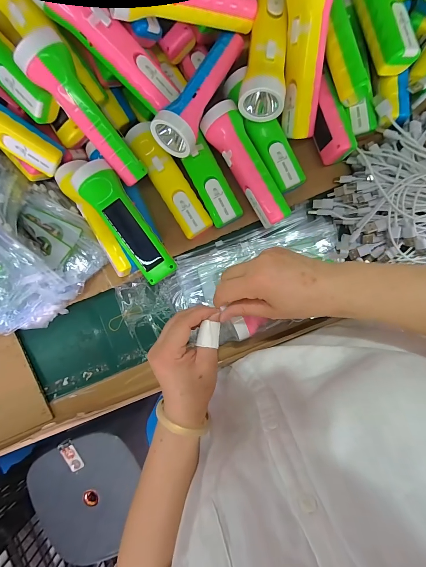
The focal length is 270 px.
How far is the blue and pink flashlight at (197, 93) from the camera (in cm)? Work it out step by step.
Edges: (224, 32), (168, 153)
Actual size: about 16.5 cm
Size in pixels = sqrt((224 - 168)^2 + (153 - 32)^2) = 133 px
Distance from the camera = focal length * actual size / size in pixels = 270 * 16.5 / 133 = 33.5 cm
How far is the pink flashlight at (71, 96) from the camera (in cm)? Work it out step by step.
Edges: (23, 37), (146, 172)
Actual size: about 21.3 cm
Size in pixels = sqrt((146 - 23)^2 + (172 - 37)^2) = 183 px
Distance from the camera = focal length * actual size / size in pixels = 270 * 21.3 / 183 = 31.4 cm
